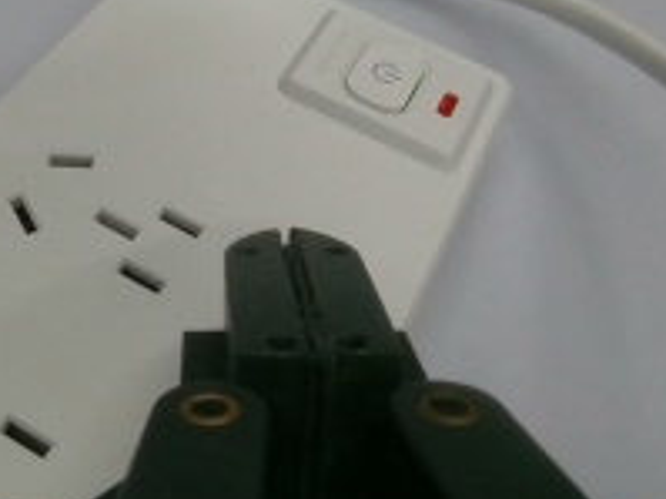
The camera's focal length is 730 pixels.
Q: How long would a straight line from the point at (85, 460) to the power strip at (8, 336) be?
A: The actual distance between the point at (85, 460) and the power strip at (8, 336) is close to 0.9 inches.
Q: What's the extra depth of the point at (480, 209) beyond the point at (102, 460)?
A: The distance from the camera to the point at (480, 209) exceeds that to the point at (102, 460) by 2.9 inches.
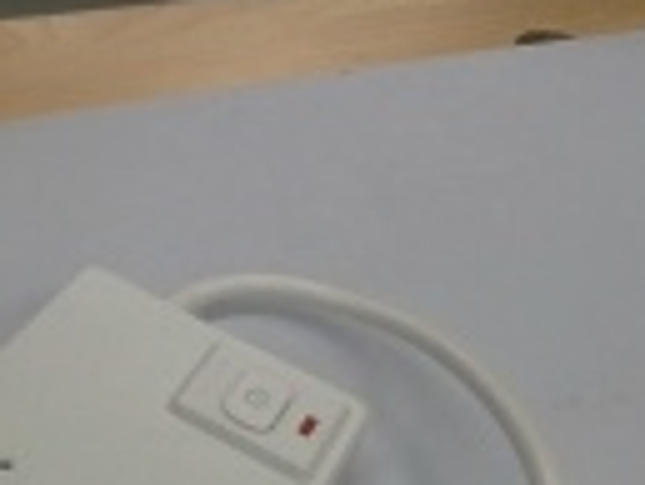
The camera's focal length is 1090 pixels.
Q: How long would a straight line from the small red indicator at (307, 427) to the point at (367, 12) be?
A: The actual distance between the small red indicator at (307, 427) and the point at (367, 12) is close to 12.3 inches.
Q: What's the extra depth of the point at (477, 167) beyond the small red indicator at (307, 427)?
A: The distance from the camera to the point at (477, 167) exceeds that to the small red indicator at (307, 427) by 6.0 inches.
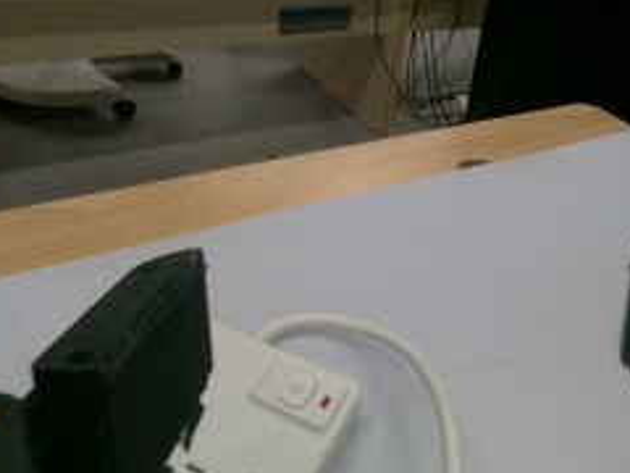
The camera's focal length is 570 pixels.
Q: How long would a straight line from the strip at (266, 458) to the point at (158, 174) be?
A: The actual distance between the strip at (266, 458) and the point at (158, 174) is close to 55.9 inches.
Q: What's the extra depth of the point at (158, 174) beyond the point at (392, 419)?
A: The distance from the camera to the point at (158, 174) exceeds that to the point at (392, 419) by 50.9 inches.
